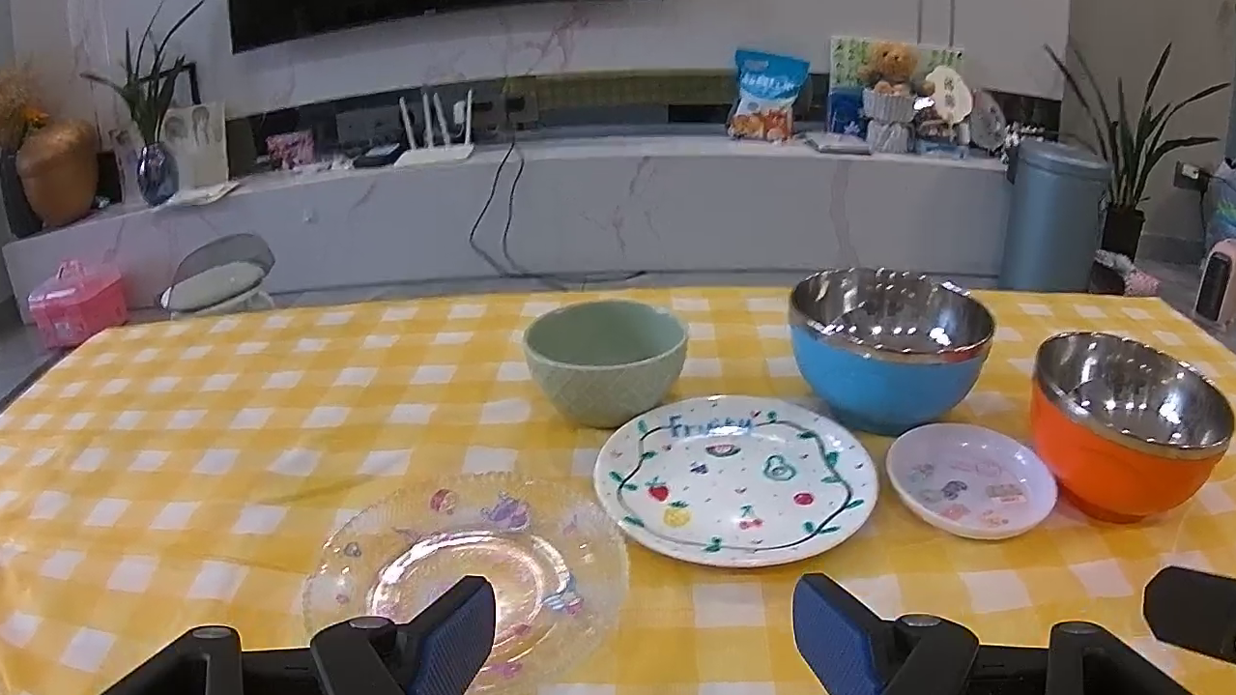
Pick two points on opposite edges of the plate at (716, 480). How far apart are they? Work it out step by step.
Real size ≈ 14.6 cm
Edges: (594, 482), (878, 482)
Size in the image = 878 − 594 = 284 px
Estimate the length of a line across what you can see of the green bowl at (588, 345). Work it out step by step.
Real size ≈ 8.6 cm
Edges: (528, 363), (683, 363)
Size in the image = 683 − 528 = 155 px
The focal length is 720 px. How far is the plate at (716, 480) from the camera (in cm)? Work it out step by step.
Depth = focal length × real size / size in the image = 720 × 14.6 / 284 = 37.0 cm
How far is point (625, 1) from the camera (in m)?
1.63
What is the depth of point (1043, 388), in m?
0.33
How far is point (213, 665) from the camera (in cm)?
7.6
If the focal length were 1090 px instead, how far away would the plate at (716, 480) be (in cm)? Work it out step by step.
Depth = focal length × real size / size in the image = 1090 × 14.6 / 284 = 56.0 cm
